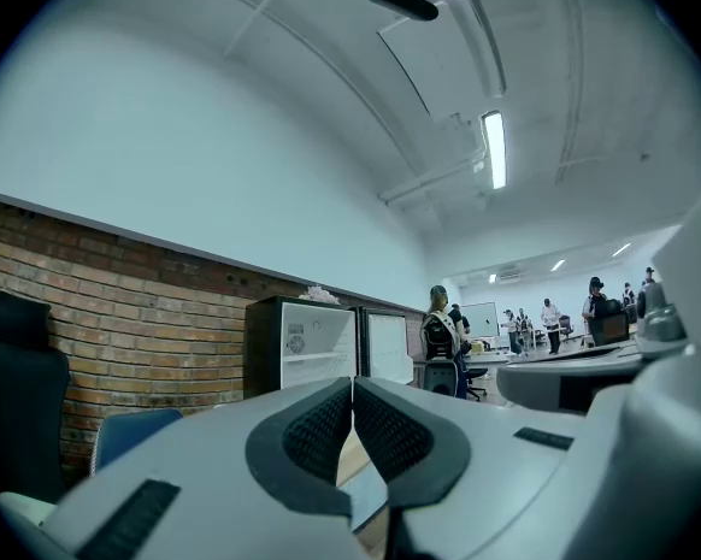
[request] Determine whether the point at (337,214) or the fridge at (314,347) is closer to the camera.
[reply] the fridge at (314,347)
[request] Depth order question: does the point at (386,125) come after the point at (330,434) going away from the camera? (Y/N)
[reply] Y
[request] How long would a straight line from the point at (330,434) to the fridge at (314,347) be? A rough figure will do.
[reply] approximately 0.9 meters
[request] Please tell me the depth of the point at (453,242) as seen from the camera. A rough figure will do.
[reply] approximately 3.1 meters
[request] Please tell me the depth of the point at (249,329) as seen from the camera. A rough figure will do.
[reply] approximately 0.7 meters
[request] I'd like the distance from the camera to the point at (322,210). A rough figure will do.
[reply] approximately 1.3 meters
[request] Please compute the straight-line distance between the point at (453,242) and the point at (316,229). A rough figure will do.
[reply] approximately 2.9 meters
